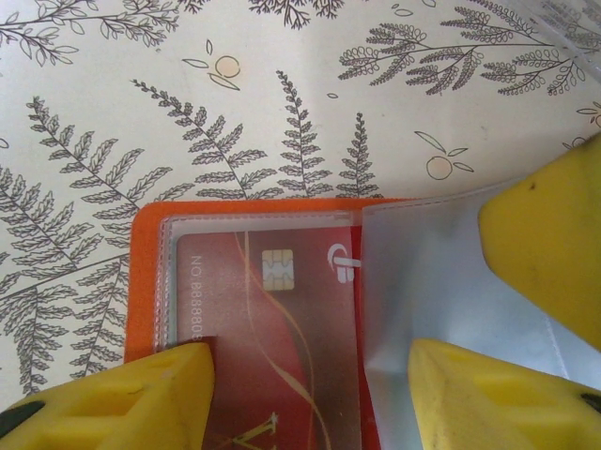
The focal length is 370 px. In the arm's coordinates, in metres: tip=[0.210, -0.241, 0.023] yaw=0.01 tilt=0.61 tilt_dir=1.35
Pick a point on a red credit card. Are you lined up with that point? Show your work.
Red credit card: pixel (268, 295)
Where the gripper would land if lowered straight down: (308, 356)
Offset right in the picture ≈ -0.011 m
Offset up in the picture ≈ 0.016 m
Picture right, in the arm's axes = (cos(yaw), sin(yaw)) = (cos(0.01), sin(0.01)) = (1.000, 0.010)
Picture up, in the arm's axes = (-sin(yaw), cos(yaw)) = (-0.010, 1.000)
Move = offset right × picture right + offset up × picture up = -0.011 × (1.000, 0.010) + 0.016 × (-0.010, 1.000) = (-0.011, 0.016) m
Target = tip + move = (0.210, -0.241) + (-0.011, 0.016) = (0.199, -0.225) m
Distance to move = √((-0.011)² + 0.016²) = 0.019 m
Lined up (within 0.02 m)? 0.019 < 0.02, so yes
